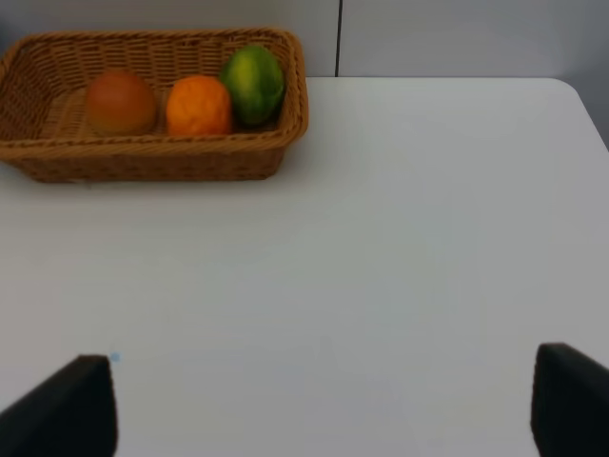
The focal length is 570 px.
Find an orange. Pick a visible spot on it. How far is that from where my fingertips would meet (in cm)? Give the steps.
Where the fingertips would meet: pixel (325, 379), depth ≈ 12.0 cm
Orange: pixel (200, 99), depth ≈ 49.5 cm
Forward = object depth − fingertip depth = 49.5 − 12.0 = 37.5 cm
Right of the fingertips ≈ -9.3 cm
Down from the fingertips ≈ -14.5 cm
Distance = √(forward² + right² + down²) = √(37.5² + (-9.3)² + (-14.5)²) = 41.3 cm
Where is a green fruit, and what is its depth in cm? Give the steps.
Location: (252, 75)
Edge pixels: (240, 49), (269, 118)
Apparent size = √((269 − 240)² + (118 − 49)²) = 75 px
Physical size ≈ 6.9 cm
Depth = focal length × physical size ÷ apparent size = 570 × 6.9 ÷ 75 = 52.4 cm
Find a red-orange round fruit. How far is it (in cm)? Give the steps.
Location: (119, 99)
Edge pixels: (86, 102), (155, 102)
Apparent size = 155 − 86 = 69 px
Physical size ≈ 6.3 cm
Depth = focal length × physical size ÷ apparent size = 570 × 6.3 ÷ 69 = 52.0 cm
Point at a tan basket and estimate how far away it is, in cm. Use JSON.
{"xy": [153, 159], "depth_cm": 49.8}
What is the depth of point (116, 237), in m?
0.496
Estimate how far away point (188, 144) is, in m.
0.476
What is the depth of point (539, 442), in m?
0.116
